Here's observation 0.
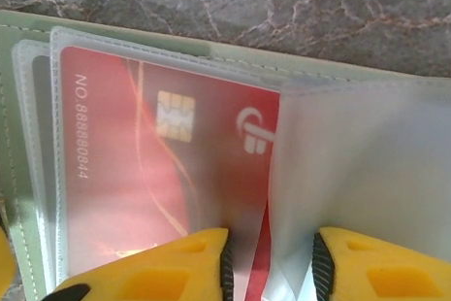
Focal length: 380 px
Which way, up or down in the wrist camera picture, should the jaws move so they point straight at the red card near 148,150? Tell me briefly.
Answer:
Needs to go up.
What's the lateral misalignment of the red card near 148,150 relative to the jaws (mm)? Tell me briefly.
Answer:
31 millimetres to the left, more or less.
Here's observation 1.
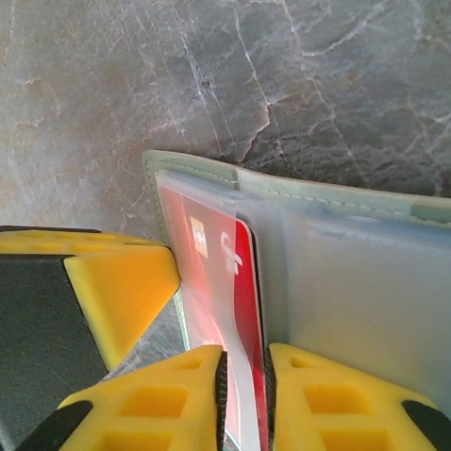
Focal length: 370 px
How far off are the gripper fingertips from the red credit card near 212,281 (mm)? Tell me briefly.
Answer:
27 millimetres.
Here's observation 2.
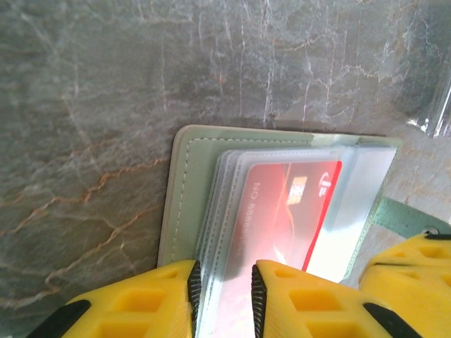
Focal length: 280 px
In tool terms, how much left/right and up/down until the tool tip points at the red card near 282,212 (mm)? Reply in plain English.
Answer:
21 millimetres to the right and 13 millimetres up to line up with the red card near 282,212.
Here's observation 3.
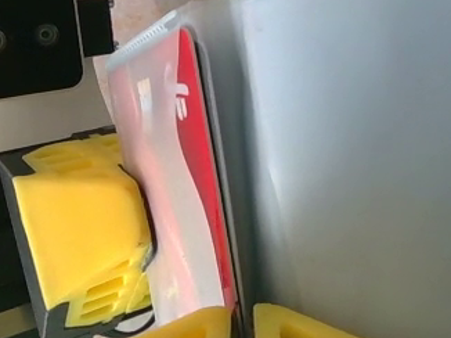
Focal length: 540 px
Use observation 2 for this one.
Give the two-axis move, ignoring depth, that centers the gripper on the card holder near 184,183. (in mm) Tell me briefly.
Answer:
12 millimetres to the left and 34 millimetres up, roughly.
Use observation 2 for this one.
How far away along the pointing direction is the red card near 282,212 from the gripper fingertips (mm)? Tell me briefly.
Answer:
Something like 17 millimetres.
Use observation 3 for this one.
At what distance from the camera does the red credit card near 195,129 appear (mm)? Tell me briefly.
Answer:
91 millimetres or so.
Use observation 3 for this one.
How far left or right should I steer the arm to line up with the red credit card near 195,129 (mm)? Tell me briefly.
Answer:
Around 8 millimetres to the left.
